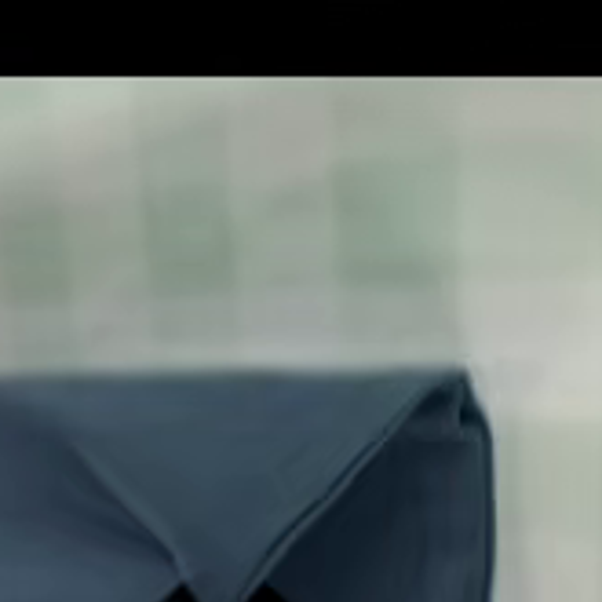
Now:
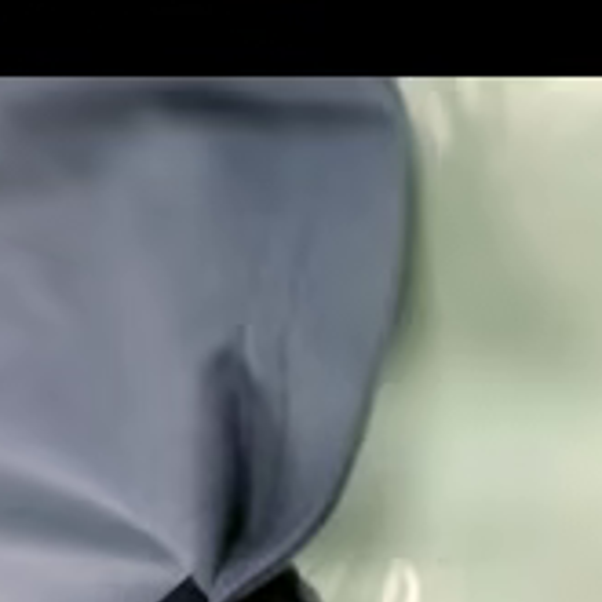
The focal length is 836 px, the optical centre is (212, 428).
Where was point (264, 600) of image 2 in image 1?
on the gripper
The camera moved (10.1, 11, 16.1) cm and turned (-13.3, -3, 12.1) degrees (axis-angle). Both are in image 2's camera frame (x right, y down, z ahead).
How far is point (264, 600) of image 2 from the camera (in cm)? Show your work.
Match in image 1: it moves with the camera, so can't triangulate
Depth ≈ 17.4 cm
